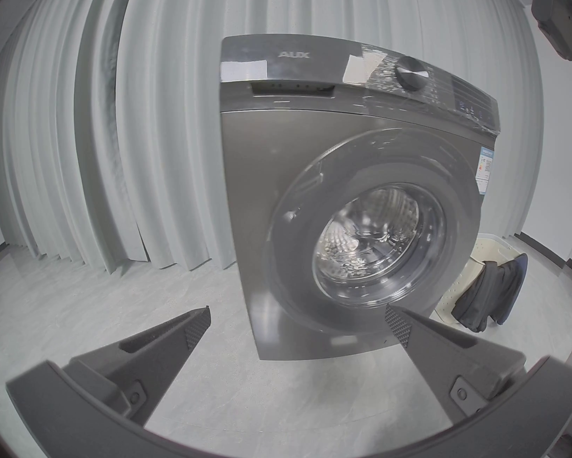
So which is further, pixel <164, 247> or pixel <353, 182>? pixel <164, 247>
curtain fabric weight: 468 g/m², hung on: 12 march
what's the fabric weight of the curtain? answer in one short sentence the curtain fabric weighs 468 g/m².
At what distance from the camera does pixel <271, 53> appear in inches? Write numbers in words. seven inches
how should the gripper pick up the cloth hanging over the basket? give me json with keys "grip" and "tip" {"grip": "pinch a loose fold between the fingertips", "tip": "lift slowly so the basket doesn't get dragged along"}
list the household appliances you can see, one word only washer
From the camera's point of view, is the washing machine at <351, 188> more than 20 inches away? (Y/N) N
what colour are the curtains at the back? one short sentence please the curtains are a pale greyish white.
